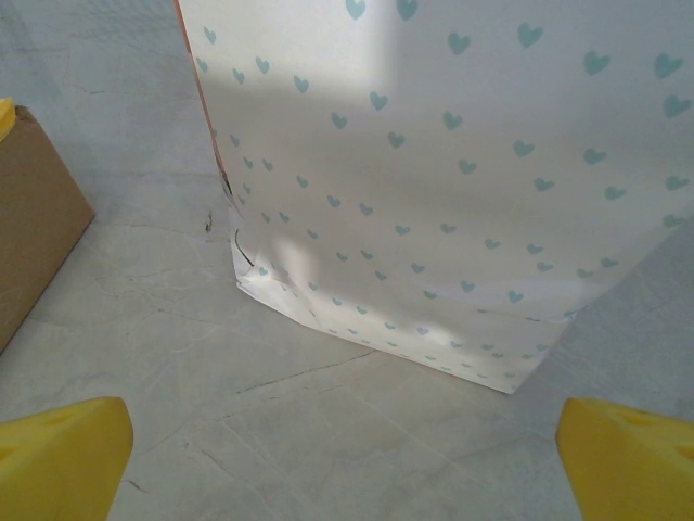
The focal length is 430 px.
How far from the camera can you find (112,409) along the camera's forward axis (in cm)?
8.6

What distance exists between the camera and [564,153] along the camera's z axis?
0.245ft

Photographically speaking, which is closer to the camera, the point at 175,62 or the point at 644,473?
the point at 644,473

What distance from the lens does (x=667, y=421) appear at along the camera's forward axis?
7.7 cm

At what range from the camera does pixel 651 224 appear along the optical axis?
80mm

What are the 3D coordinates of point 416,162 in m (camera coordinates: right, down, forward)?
(0.016, -0.020, 0.087)

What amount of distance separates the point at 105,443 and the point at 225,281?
0.097 m

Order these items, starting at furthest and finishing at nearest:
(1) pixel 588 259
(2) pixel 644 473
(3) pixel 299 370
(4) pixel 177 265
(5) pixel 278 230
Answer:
(4) pixel 177 265, (3) pixel 299 370, (5) pixel 278 230, (1) pixel 588 259, (2) pixel 644 473

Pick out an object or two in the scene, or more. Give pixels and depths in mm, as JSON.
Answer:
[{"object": "heart-print paper bag", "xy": [457, 185], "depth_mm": 87}]

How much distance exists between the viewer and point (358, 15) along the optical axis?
0.071 m

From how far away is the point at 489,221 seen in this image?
0.300 feet

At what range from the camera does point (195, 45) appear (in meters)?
0.094

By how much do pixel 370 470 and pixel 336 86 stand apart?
114 millimetres

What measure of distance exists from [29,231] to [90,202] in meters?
0.048

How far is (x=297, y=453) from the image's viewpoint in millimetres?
137

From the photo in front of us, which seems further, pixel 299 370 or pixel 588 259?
pixel 299 370

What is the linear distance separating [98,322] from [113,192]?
74 millimetres

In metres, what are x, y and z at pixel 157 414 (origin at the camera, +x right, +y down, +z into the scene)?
(-0.062, 0.051, 0.143)
